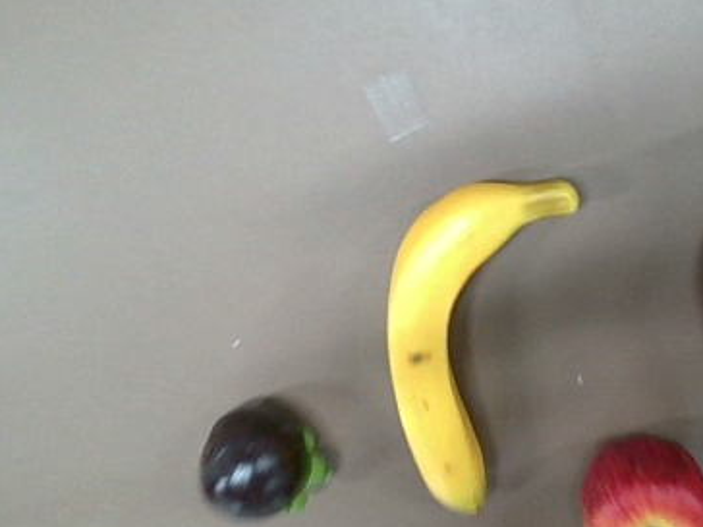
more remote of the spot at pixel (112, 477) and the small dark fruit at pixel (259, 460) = the spot at pixel (112, 477)
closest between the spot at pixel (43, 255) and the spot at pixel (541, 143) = the spot at pixel (541, 143)
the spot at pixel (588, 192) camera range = 36 cm
